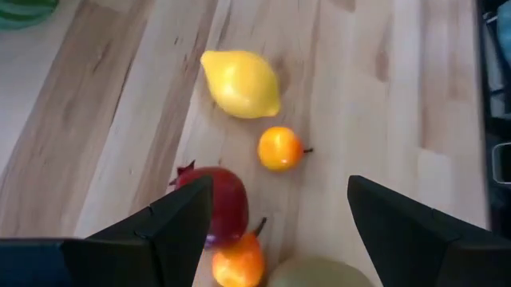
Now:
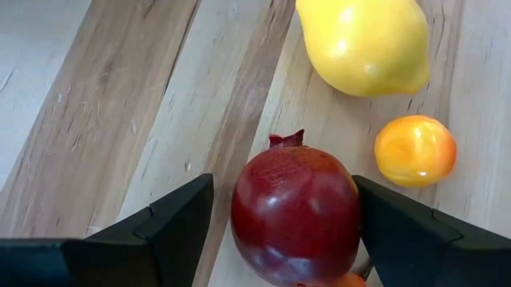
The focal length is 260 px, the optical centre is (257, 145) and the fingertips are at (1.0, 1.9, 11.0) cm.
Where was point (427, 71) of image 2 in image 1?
[279, 104]
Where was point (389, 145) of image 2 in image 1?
[263, 146]
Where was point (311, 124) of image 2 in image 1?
[216, 136]
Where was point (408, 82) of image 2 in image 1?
[269, 109]
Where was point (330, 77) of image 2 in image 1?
[223, 107]
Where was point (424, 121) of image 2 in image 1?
[281, 130]
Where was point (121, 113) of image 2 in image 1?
[80, 138]
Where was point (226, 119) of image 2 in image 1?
[157, 136]
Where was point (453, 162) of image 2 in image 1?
[299, 152]
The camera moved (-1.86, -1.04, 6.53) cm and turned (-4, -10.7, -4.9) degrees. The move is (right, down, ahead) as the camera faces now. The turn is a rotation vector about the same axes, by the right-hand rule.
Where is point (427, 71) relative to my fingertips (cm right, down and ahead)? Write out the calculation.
Match in image 1: (279, 104)
Lens distortion: small
Corrected for the turn = (279, 104) rotated by (4, 10.7, 4.9) degrees = (334, 88)
Disparity in x = 334 - 427 = -93 px
Pixels from centre = 334 - 257 = 77 px
Depth = (focal length × move right - pixels from centre × move ahead) / disparity = (260 × (-1.86) - 77 × 6.53) / (-93) = (-483.6 - 502.81) / (-93) = -986.41 / (-93) = 10.6 cm
Right of the camera ≈ 7.1 cm
Down from the camera ≈ -3.1 cm
Offset = (right, down, depth) - fingertips = (7.1, -3.1, 10.6) - (1.0, 1.9, 11.0) = (6.1, -5.0, -0.4) cm
Would closing now pinch that exact spot? no
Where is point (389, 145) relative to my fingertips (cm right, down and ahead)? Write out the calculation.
Match in image 1: (263, 146)
Lens distortion: small
Corrected for the turn = (263, 146) rotated by (4, 10.7, 4.9) degrees = (313, 130)
Disparity in x = 313 - 389 = -76 px
Pixels from centre = 313 - 257 = 56 px
Depth = (focal length × move right - pixels from centre × move ahead) / disparity = (260 × (-1.86) - 56 × 6.53) / (-76) = (-483.6 - 365.68) / (-76) = -849.28 / (-76) = 11.2 cm
Right of the camera = (x - centre x) × depth / focal length = (389 - 257) × 11.2 / 260 = 5.7 cm
Down from the camera = (y - centre y) × depth / focal length = (145 - 145) × 11.2 / 260 = 0.0 cm
Offset = (right, down, depth) - fingertips = (5.7, 0.0, 11.2) - (1.0, 1.9, 11.0) = (4.7, -1.9, 0.2) cm
Would closing now pinch that exact spot? maybe
